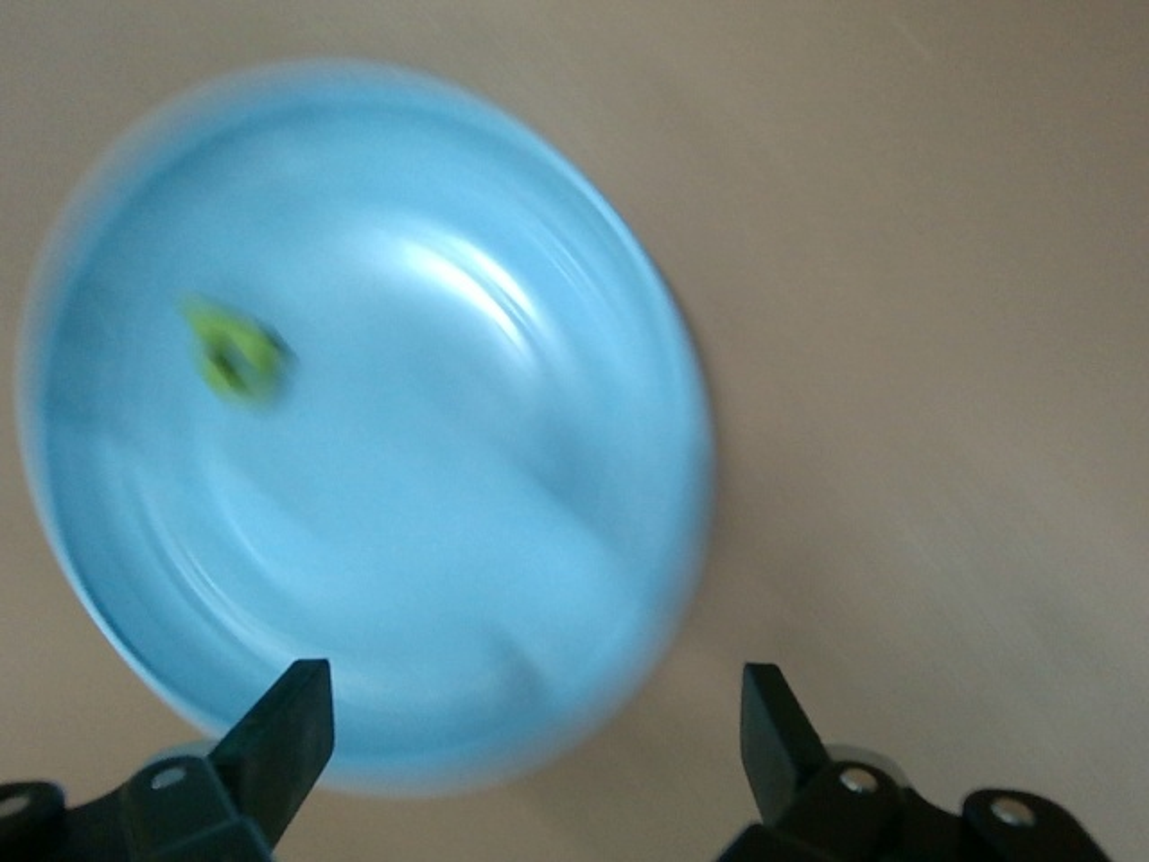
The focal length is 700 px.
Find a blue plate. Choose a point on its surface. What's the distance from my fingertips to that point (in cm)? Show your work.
Where the fingertips would meet: pixel (536, 701), depth ≈ 16.4 cm
Blue plate: pixel (539, 539), depth ≈ 20.8 cm
Ahead = object depth - fingertip depth = 20.8 - 16.4 = 4.4 cm
Right of the fingertips ≈ -0.2 cm
Down from the fingertips ≈ -3.2 cm
Straight-line distance = √(ahead² + right² + down²) = √(4.4² + (-0.2)² + (-3.2)²) = 5.4 cm
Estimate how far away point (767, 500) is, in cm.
20.4
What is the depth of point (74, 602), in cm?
24.0
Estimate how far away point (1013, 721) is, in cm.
20.4
